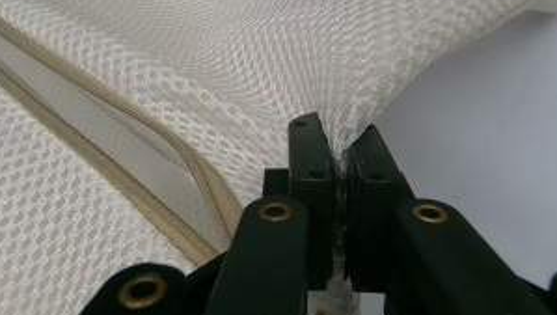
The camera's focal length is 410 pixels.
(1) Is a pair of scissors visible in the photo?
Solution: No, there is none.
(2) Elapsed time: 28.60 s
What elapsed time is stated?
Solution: 28.60 s
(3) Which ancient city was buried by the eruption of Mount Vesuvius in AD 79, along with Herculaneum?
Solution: The ancient Roman city of Pompeii was buried by that eruption.
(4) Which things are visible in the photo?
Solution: A white mesh fabric item, a beige zipper, a dark gripper and a plain pale surface are visible.
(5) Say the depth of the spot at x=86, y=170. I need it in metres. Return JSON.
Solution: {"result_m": 0.144}
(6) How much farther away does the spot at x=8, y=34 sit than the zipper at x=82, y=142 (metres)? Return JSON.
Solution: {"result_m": 0.024}
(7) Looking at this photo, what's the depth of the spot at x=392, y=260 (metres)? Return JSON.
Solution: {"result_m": 0.075}
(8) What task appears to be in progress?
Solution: Grasping a zippered mesh fabric item.
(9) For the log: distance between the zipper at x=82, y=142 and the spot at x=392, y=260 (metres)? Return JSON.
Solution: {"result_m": 0.120}
